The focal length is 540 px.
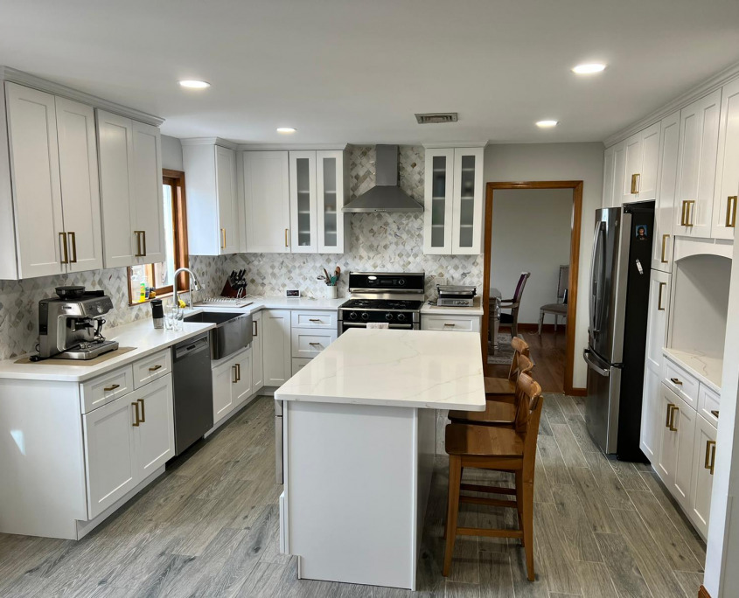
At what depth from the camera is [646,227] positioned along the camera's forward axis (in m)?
3.65

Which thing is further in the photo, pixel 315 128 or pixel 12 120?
pixel 315 128

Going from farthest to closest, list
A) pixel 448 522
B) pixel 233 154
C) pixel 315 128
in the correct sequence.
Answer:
pixel 233 154 > pixel 315 128 > pixel 448 522

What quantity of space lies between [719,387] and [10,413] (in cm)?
353

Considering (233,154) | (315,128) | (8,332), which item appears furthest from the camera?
(233,154)

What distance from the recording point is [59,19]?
2.05 m

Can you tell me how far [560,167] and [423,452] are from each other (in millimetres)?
3459

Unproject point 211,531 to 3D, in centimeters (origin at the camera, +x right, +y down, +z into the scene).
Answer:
(-86, 126, 294)

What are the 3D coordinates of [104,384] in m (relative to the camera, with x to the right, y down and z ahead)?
(-1.41, 0.45, 2.90)

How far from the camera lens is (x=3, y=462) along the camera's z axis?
2844 mm

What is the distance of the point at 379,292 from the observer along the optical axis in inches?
215

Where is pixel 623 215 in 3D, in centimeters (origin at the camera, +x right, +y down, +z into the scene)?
(170, -56, 365)

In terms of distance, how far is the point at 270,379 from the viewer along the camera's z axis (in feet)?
17.1

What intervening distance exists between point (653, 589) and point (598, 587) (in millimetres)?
244

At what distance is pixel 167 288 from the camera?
4.76m

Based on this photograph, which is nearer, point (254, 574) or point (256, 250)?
point (254, 574)

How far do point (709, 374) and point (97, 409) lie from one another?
126 inches

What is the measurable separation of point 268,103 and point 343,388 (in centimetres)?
201

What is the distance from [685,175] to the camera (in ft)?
10.5

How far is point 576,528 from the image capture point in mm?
2982

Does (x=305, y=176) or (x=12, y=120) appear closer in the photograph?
(x=12, y=120)

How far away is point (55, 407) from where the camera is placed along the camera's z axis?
2756 mm

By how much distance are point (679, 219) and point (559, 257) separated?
5.20 meters
